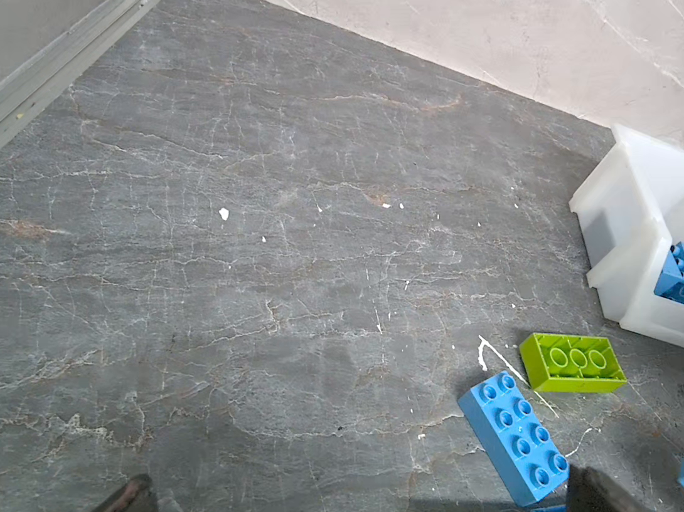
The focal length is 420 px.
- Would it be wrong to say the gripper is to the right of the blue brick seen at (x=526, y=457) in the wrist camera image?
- yes
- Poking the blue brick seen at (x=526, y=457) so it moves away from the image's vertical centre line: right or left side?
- left
